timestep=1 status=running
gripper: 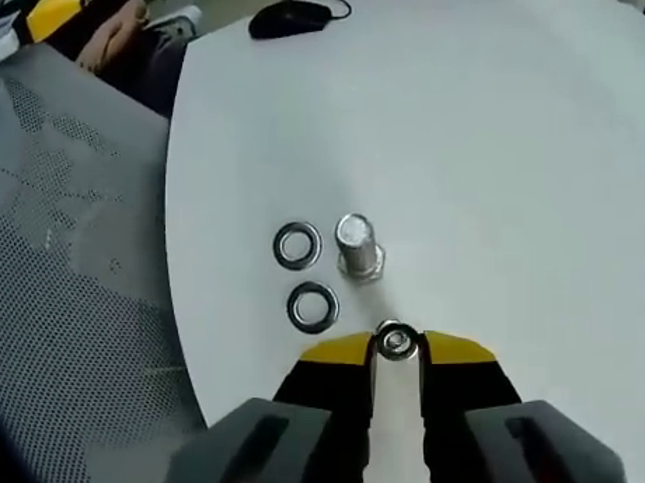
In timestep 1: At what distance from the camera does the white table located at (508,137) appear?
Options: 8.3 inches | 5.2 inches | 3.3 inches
8.3 inches
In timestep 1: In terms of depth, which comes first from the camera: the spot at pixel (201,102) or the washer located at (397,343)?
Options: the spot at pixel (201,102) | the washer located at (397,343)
the washer located at (397,343)
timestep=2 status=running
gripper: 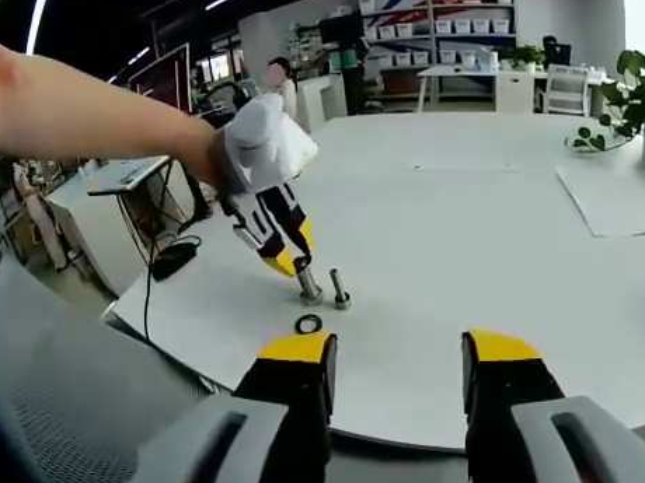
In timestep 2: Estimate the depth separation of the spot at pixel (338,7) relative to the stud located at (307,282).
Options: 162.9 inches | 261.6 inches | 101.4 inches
162.9 inches
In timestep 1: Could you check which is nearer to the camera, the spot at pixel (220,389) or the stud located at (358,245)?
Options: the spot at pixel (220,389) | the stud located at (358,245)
the stud located at (358,245)
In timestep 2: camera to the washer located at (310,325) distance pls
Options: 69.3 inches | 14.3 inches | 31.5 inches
14.3 inches
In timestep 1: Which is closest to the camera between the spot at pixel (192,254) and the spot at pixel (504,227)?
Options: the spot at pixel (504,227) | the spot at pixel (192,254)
the spot at pixel (504,227)
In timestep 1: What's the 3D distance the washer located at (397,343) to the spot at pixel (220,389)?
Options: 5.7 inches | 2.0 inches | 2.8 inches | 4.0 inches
5.7 inches
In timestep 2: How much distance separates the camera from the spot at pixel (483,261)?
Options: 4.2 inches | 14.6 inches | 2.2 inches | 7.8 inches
14.6 inches
